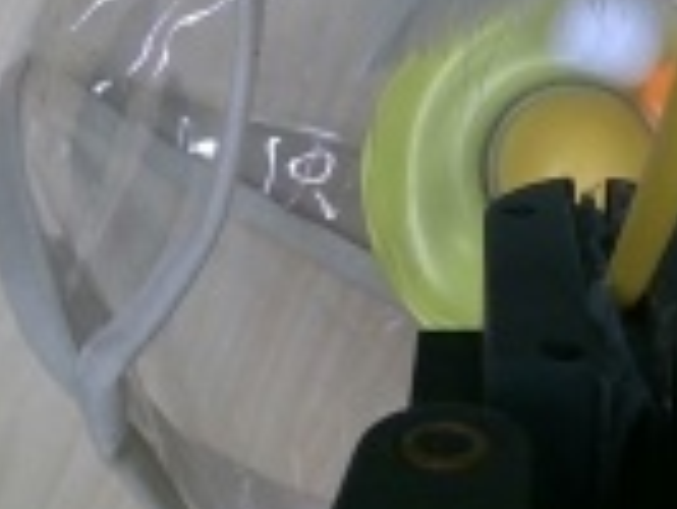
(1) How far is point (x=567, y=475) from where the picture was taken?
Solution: 85 millimeters
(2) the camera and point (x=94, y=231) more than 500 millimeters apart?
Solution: No
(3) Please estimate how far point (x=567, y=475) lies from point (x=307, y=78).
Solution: 271 millimeters
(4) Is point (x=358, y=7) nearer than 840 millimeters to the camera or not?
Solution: Yes
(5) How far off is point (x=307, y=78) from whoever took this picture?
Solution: 345 millimeters
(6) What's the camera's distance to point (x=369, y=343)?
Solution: 355 millimeters
